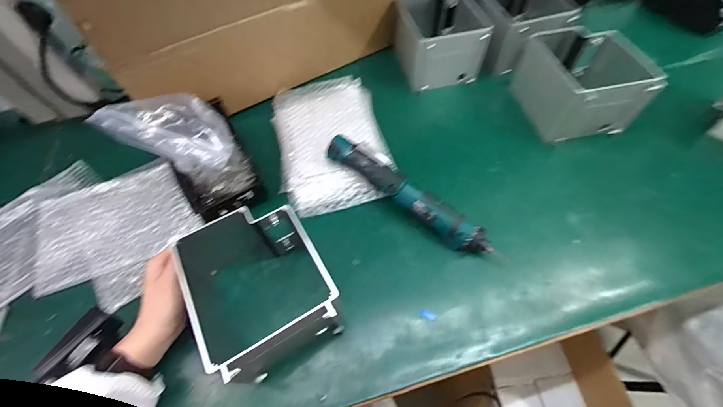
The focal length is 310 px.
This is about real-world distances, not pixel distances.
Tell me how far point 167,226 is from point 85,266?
110 mm

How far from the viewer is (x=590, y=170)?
513mm

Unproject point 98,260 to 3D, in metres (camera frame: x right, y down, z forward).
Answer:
(-0.360, 0.078, 0.423)

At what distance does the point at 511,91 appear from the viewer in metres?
0.58

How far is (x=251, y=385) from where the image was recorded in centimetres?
33.6

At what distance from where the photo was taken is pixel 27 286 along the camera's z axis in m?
0.40

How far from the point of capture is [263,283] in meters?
0.41

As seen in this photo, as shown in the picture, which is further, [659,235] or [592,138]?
[592,138]

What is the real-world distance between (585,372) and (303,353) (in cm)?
76.2

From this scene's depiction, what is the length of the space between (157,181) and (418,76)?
472 mm

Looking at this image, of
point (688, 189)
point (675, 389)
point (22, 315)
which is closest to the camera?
point (22, 315)

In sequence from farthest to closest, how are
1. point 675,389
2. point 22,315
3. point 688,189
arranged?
1. point 675,389
2. point 688,189
3. point 22,315

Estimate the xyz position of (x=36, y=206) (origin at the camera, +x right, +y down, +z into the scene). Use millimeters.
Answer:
(-482, 4, 457)

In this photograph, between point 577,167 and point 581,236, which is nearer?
point 581,236

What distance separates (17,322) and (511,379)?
99.0cm

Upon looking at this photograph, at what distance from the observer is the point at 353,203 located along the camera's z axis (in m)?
0.46

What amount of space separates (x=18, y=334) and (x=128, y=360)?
0.19m

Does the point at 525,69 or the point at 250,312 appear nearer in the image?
the point at 250,312

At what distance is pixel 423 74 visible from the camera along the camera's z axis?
55.6 centimetres

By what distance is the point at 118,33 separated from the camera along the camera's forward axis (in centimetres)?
38.3

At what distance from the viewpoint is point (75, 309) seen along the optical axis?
39.4cm

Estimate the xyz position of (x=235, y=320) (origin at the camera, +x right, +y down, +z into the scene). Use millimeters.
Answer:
(-162, 150, 397)

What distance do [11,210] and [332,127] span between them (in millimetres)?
493
